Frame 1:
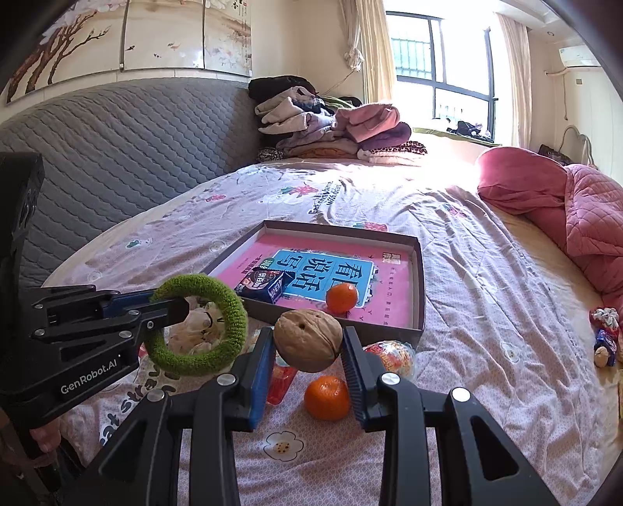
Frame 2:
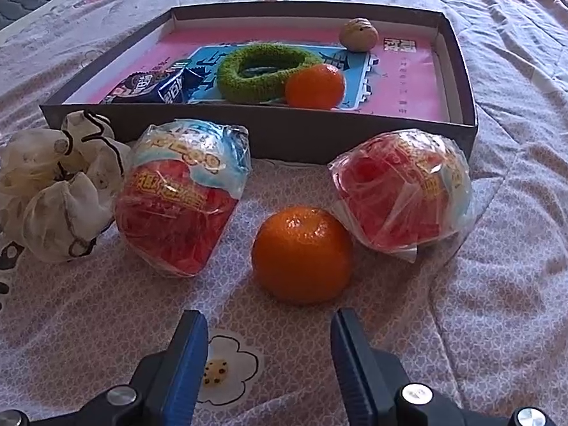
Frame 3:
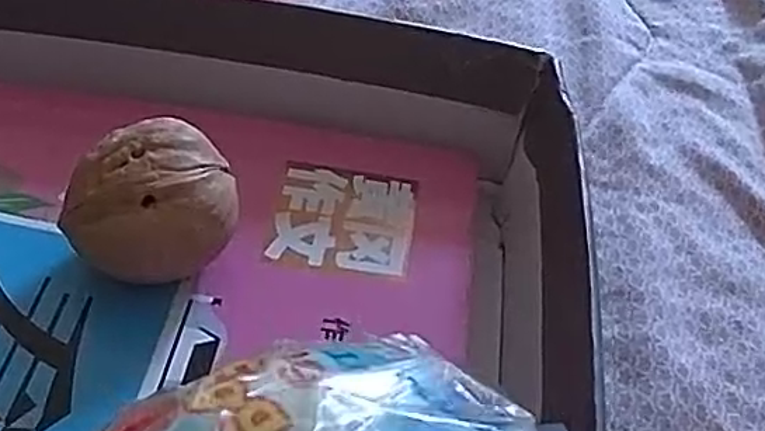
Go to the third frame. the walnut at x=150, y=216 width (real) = 34 mm
